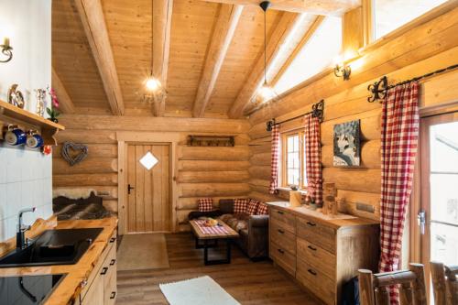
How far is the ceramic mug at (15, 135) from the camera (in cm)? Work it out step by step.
Edge pixels: (4, 135), (27, 135)
Physical span ≈ 15.7 cm
Span in pixels = 27 - 4 = 23 px
Focal length ≈ 300 px
Depth = focal length * physical span / span in pixels = 300 * 15.7 / 23 = 204.8 cm
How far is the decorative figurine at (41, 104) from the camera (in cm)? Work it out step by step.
Edge pixels: (41, 88), (41, 116)
Physical span ≈ 24.3 cm
Span in pixels = 116 - 88 = 28 px
Depth = focal length * physical span / span in pixels = 300 * 24.3 / 28 = 260.4 cm
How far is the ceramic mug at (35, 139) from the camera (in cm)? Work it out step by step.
Edge pixels: (34, 130), (34, 148)
Physical span ≈ 14.1 cm
Span in pixels = 148 - 130 = 18 px
Depth = focal length * physical span / span in pixels = 300 * 14.1 / 18 = 235.0 cm
